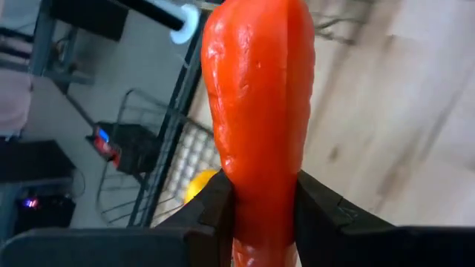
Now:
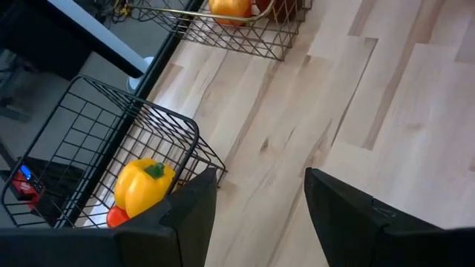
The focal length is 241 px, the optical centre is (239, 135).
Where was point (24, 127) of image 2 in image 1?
[91, 90]
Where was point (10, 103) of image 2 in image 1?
[75, 69]
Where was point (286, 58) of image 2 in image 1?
[358, 39]
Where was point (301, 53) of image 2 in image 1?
[380, 33]
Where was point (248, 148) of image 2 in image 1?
[314, 156]
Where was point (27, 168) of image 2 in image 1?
[104, 132]
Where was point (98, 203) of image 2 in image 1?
[170, 195]
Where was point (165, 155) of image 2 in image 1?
hidden
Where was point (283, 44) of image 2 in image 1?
[356, 17]
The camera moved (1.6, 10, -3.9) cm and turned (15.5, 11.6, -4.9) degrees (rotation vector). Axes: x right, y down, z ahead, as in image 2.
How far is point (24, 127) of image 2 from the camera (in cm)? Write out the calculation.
In image 1: (91, 90)
Lens distortion: small
Corrected for the turn = (91, 90) rotated by (-15.5, -11.6, 4.9) degrees = (20, 137)
Parallax in y = 137 − 127 = 10 px
Pixels from centre = 137 − 135 = 2 px
Depth = (focal length × move down − pixels from centre × move ahead) ÷ parallax = (241 × 10 − 2 × (-3.9)) ÷ 10 = (2410 − (-7.8)) ÷ 10 = 2417.8 ÷ 10 = 241.8 cm
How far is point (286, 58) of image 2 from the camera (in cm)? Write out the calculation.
In image 1: (358, 39)
Lens distortion: small
Corrected for the turn = (358, 39) rotated by (-15.5, -11.6, 4.9) degrees = (301, 120)
Parallax in y = 120 − 58 = 62 px
Pixels from centre = 120 − 135 = -15 px
Depth = (focal length × move down − pixels from centre × move ahead) ÷ parallax = (241 × 10 − (-15) × (-3.9)) ÷ 62 = (2410 − 58.5) ÷ 62 = 2351.5 ÷ 62 = 37.9 cm
